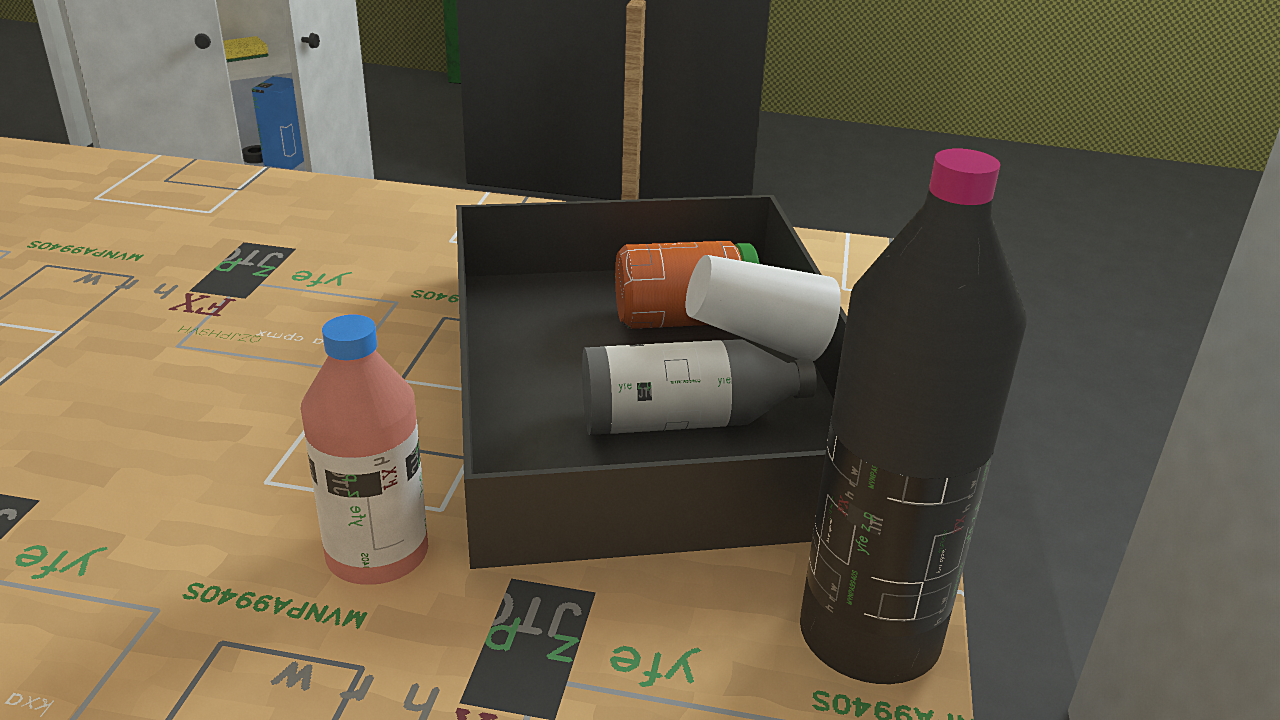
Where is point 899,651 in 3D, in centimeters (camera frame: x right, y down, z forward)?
(15.0, 16.8, 63.5)

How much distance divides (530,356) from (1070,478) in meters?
1.291

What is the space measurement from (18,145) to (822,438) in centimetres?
101.6

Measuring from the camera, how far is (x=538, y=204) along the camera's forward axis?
1.017 metres

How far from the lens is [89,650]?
0.651m

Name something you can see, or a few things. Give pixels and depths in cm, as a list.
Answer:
- cup (766, 304): 82.8 cm

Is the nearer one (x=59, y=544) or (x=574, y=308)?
(x=59, y=544)

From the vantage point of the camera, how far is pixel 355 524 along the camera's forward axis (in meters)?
0.677

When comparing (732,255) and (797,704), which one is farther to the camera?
(732,255)

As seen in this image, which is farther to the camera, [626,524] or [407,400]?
[626,524]

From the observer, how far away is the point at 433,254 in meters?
1.088

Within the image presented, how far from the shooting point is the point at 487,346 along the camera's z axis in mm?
943

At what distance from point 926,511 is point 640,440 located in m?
0.301

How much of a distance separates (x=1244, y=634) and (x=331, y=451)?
79.9 cm

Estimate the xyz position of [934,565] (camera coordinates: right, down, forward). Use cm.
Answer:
(16.1, 11.2, 60.1)

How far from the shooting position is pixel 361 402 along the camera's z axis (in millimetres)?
640

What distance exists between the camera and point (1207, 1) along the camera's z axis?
2.915m

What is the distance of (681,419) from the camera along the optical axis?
2.690 ft
